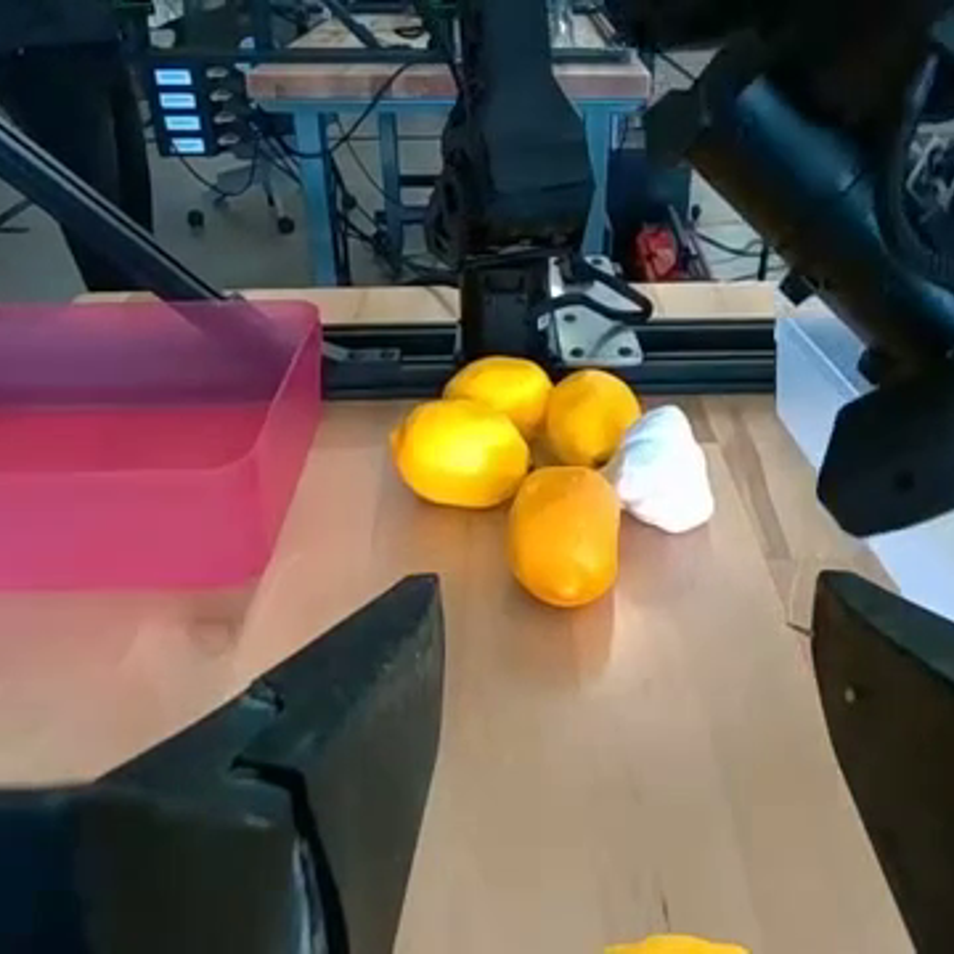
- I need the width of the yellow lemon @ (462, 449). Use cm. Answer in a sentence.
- That'd be about 6.8 cm.
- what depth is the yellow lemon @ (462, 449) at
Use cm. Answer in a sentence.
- It's about 42.4 cm away.
